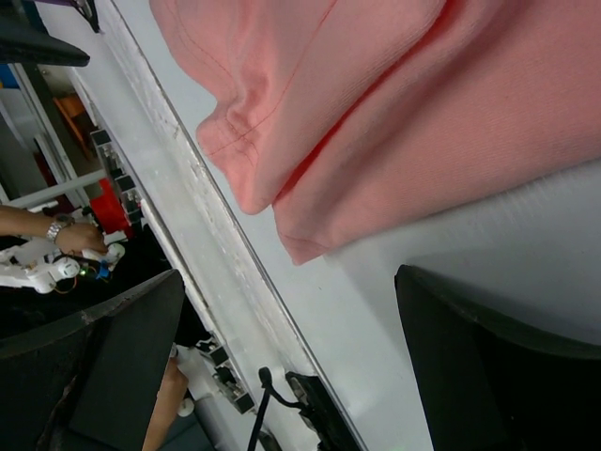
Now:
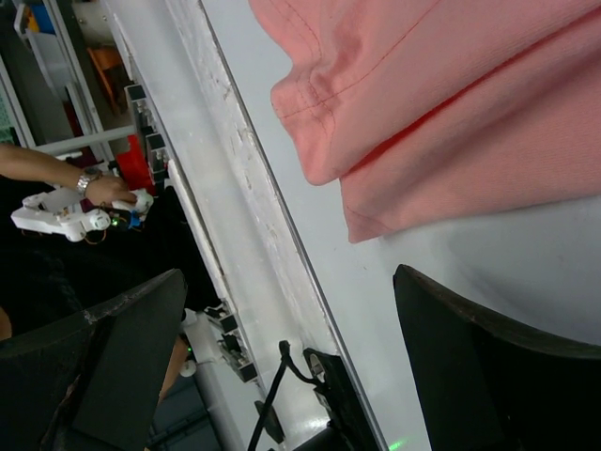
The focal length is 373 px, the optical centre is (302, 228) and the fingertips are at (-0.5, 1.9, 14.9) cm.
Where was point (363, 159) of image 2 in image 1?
[284, 186]
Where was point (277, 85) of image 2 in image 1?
[201, 124]
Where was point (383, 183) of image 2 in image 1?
[303, 208]
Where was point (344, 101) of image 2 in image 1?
[262, 133]
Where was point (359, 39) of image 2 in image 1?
[264, 76]
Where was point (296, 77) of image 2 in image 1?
[215, 116]
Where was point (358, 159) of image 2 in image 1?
[279, 187]
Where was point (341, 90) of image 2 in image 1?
[257, 124]
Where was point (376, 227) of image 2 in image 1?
[313, 248]
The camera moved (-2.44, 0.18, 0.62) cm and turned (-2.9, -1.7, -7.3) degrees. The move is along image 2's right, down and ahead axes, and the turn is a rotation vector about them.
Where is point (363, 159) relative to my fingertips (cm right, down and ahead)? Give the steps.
Same point in image 1: (284, 186)
Lens distortion: small
Without the rotation = (284, 186) rotated by (2.9, 1.7, 7.3) degrees = (302, 166)
Shift in x = 302 − 363 = -61 px
Pixels from centre = 302 − 302 = 0 px
Depth = (focal length × move right − pixels from centre × move ahead) / shift = (373 × (-2.44) − 0 × 0.62) / (-61) = (-910.12 − 0) / (-61) = -910.12 / (-61) = 14.9 cm
Right of the camera = (x − centre x) × depth / focal length = (363 − 302) × 14.9 / 373 = 2.4 cm
Down from the camera = (y − centre y) × depth / focal length = (159 − 228) × 14.9 / 373 = -2.8 cm
From the fingertips = (right, down, depth) − fingertips = (2.4, -2.8, 14.9) − (-0.5, 1.9, 14.9) = (2.9, -4.7, 0.0) cm
Between the fingers? no
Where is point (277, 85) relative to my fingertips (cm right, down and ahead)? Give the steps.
Same point in image 1: (201, 124)
Lens distortion: small
Without the rotation = (201, 124) rotated by (2.9, 1.7, 7.3) degrees = (227, 93)
Shift in x = 227 − 277 = -50 px
Pixels from centre = 227 − 302 = -75 px
Depth = (focal length × move right − pixels from centre × move ahead) / shift = (373 × (-2.44) − (-75) × 0.62) / (-50) = (-910.12 − (-46.5)) / (-50) = -863.62 / (-50) = 17.3 cm
Right of the camera = (x − centre x) × depth / focal length = (277 − 302) × 17.3 / 373 = -1.2 cm
Down from the camera = (y − centre y) × depth / focal length = (85 − 228) × 17.3 / 373 = -6.6 cm
From the fingertips = (right, down, depth) − fingertips = (-1.2, -6.6, 17.3) − (-0.5, 1.9, 14.9) = (-0.7, -8.5, 2.4) cm
Between the fingers? no
